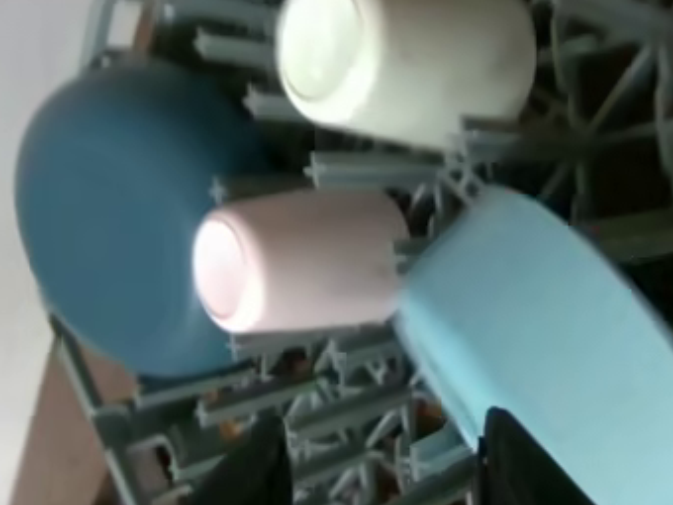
Prompt: Compute the distance along the gripper's forward axis from the finger tips to the light-blue bowl seen at 618,412. Tell me briefly.
Response: Roughly 50 millimetres ahead of the tips.

Prompt: Gripper needs to go left or right to reach the light-blue bowl seen at 618,412? Answer in a sentence.
Response: It's right for the light-blue bowl seen at 618,412.

